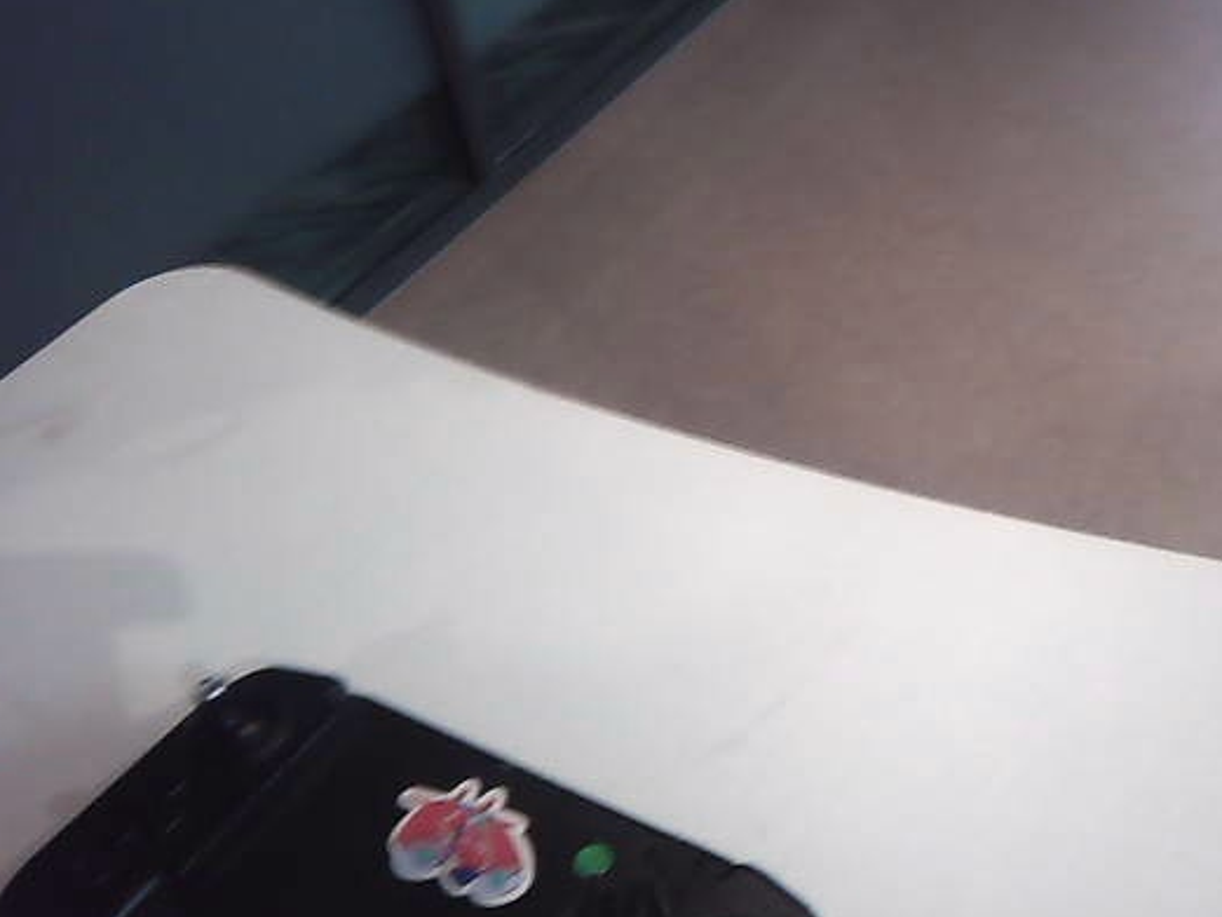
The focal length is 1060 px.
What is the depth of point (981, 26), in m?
2.22
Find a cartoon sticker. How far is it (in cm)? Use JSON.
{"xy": [463, 840], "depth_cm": 30.9}
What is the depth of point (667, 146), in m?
2.01
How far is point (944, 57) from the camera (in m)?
2.14
